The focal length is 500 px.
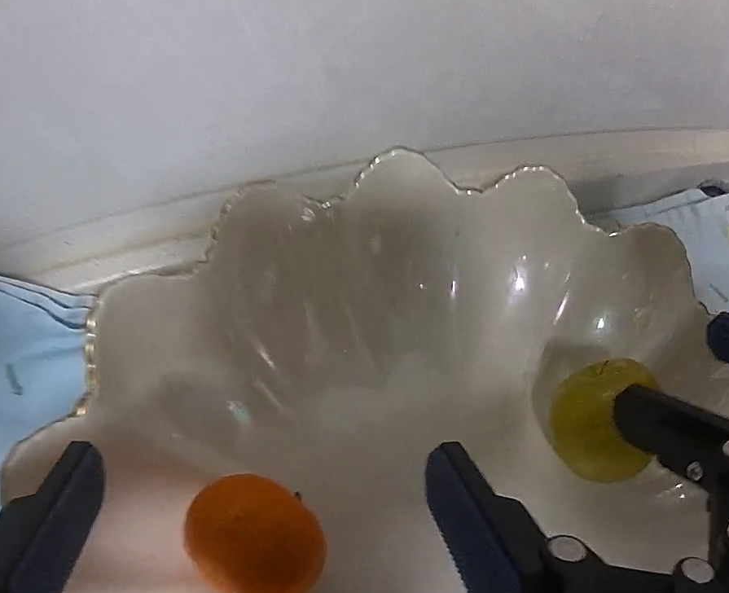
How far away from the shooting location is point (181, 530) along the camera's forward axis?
0.149 meters

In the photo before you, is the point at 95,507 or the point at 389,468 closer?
the point at 95,507

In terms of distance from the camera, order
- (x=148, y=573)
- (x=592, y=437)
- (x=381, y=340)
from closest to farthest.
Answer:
(x=148, y=573), (x=592, y=437), (x=381, y=340)

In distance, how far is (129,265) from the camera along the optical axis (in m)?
0.188

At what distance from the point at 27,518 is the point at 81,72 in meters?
0.129

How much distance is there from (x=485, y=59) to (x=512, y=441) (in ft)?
0.505

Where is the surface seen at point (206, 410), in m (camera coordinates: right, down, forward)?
(-0.056, 0.041, 0.169)

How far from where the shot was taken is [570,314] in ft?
0.676

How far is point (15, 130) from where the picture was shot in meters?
0.129

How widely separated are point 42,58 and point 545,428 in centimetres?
21.9

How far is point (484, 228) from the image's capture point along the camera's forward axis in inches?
8.07

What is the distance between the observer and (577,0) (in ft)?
0.567

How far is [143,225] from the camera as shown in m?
0.185

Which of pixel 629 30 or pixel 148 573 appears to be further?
pixel 629 30

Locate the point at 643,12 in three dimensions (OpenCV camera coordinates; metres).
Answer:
(0.144, -0.135, 0.188)

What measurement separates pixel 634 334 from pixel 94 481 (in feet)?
0.675

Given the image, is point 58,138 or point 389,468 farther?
point 389,468

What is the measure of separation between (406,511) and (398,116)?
153 millimetres

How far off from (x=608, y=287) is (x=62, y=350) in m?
0.236

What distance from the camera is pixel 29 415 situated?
173 millimetres

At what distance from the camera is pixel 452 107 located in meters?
0.202

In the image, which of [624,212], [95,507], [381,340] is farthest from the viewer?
[624,212]

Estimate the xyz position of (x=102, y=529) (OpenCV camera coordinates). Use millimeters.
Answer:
(-77, 71, 124)
